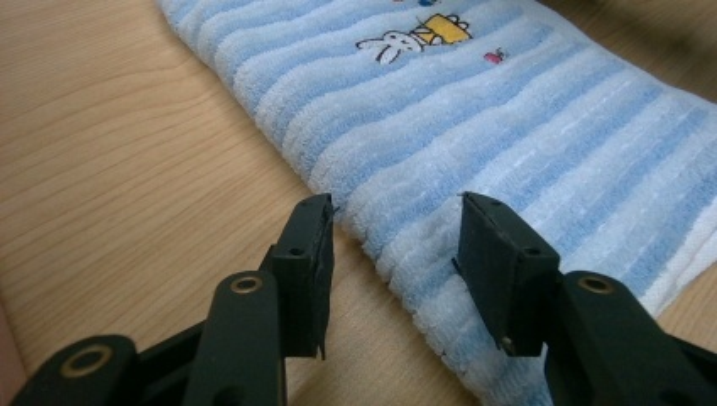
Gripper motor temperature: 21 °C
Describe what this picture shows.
A black two-fingered gripper is positioned at the edge of a folded, blue striped towel with an embroidered white rabbit, lying on a light wood-grain surface.

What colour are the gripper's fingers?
Black

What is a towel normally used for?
It is normally used for drying things, such as hands or the body.

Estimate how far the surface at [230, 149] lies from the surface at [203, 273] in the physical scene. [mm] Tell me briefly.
Somewhere around 51 mm.

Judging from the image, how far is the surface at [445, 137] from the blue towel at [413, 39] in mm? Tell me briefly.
About 66 mm apart.

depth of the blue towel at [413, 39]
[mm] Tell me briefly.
About 165 mm.

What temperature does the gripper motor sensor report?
The gripper motor temperature is 21 °C.

